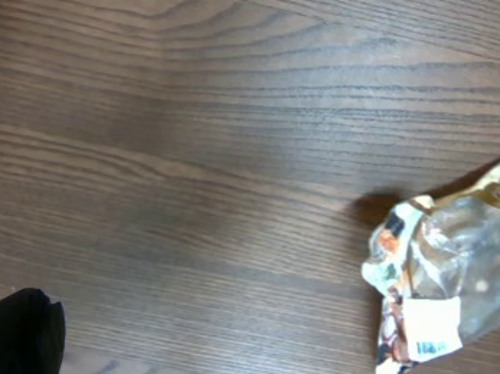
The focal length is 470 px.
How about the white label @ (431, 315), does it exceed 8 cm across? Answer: no
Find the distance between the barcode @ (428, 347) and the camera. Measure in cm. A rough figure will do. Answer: 34 cm
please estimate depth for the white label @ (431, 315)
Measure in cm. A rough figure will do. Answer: 34 cm
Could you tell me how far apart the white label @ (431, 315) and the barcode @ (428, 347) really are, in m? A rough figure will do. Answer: 0.02 m
